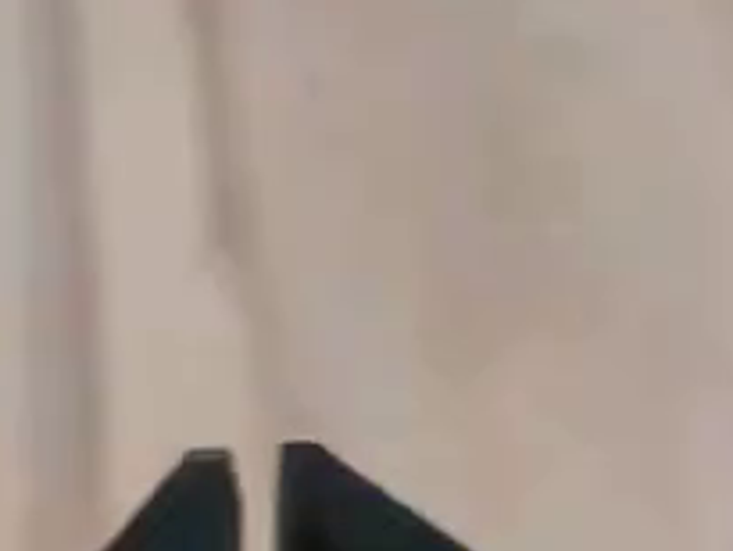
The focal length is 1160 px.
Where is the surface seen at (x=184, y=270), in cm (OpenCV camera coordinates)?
(-5.5, -0.2, 34.0)

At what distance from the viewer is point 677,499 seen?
0.973 feet

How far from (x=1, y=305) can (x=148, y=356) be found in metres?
0.05

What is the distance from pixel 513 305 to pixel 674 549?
73 mm

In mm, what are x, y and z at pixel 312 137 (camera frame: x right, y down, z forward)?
(-18, -42, 356)

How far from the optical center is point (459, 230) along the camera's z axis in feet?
1.10

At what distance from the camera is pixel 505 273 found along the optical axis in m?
0.33

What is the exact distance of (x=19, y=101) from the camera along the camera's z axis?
1.234 feet

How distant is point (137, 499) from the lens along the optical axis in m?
0.31

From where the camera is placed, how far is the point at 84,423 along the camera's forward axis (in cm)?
32.1

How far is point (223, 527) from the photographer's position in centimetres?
8.5

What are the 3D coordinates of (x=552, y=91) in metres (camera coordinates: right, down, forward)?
(0.051, -0.053, 0.353)

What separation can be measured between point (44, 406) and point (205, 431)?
4.9 cm

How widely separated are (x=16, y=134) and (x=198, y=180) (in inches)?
2.68

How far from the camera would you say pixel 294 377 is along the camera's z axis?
1.054 feet

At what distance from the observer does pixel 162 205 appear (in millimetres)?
351

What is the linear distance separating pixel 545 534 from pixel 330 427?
0.06m
